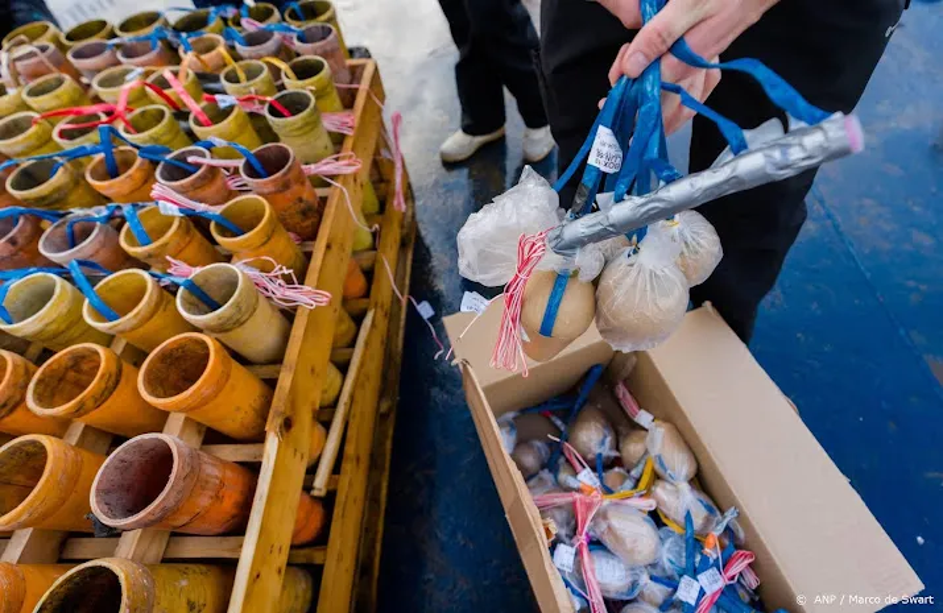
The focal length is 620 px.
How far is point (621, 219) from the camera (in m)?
0.386
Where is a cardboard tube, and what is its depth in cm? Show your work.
Location: (92, 392)
Edge pixels: (36, 372), (166, 417)
Apparent span = sqrt((166 - 36)^2 + (417 - 372)^2) = 138 px
Real span ≈ 12.6 cm
Distance = focal length * real span / apparent span = 620 * 12.6 / 138 = 56.6 cm
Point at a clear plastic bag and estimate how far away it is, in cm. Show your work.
Location: (505, 230)
Edge pixels: (464, 277), (546, 181)
Apparent span = sqrt((546 - 464)^2 + (277 - 181)^2) = 126 px
Real span ≈ 10.2 cm
Distance = focal length * real span / apparent span = 620 * 10.2 / 126 = 50.2 cm
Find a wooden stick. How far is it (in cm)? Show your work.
Location: (340, 413)
Edge pixels: (317, 497), (371, 311)
Apparent span = sqrt((371 - 317)^2 + (497 - 311)^2) = 194 px
Real span ≈ 22.5 cm
Distance = focal length * real span / apparent span = 620 * 22.5 / 194 = 71.9 cm
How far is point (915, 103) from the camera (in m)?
1.245
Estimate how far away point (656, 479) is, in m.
0.747
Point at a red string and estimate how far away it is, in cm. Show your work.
Location: (515, 303)
Edge pixels: (503, 368), (532, 235)
Apparent span = sqrt((532 - 503)^2 + (368 - 235)^2) = 136 px
Real span ≈ 10.6 cm
Distance = focal length * real span / apparent span = 620 * 10.6 / 136 = 48.3 cm
